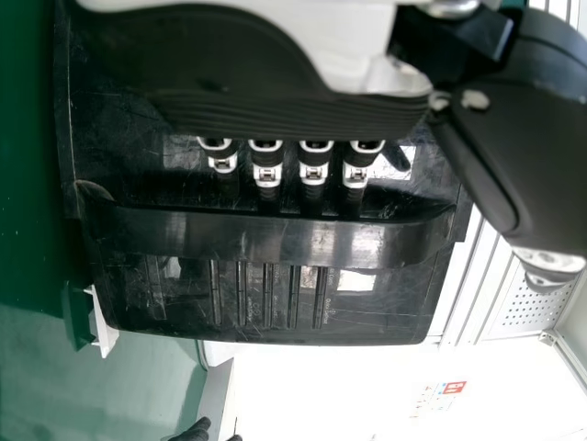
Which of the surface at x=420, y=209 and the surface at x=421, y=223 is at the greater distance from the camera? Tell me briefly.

The farther one is the surface at x=420, y=209.

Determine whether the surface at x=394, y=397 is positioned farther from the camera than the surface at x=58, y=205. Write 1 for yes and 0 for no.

1

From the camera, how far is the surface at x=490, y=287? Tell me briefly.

It's about 627 mm away.

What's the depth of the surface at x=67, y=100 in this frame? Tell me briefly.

It's about 158 mm away.

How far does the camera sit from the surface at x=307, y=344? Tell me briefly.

Depth: 232 mm.

